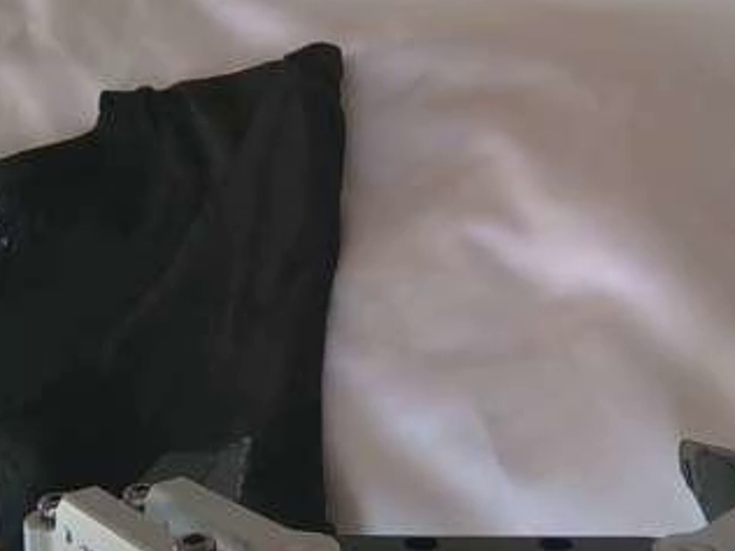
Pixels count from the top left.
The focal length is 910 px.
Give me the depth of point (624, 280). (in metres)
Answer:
0.261 m
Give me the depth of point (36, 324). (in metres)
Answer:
0.418 m
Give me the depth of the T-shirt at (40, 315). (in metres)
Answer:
0.421 m
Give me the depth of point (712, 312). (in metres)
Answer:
0.240 m
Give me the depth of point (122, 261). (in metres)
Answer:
0.414 m
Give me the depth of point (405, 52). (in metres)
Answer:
0.397 m
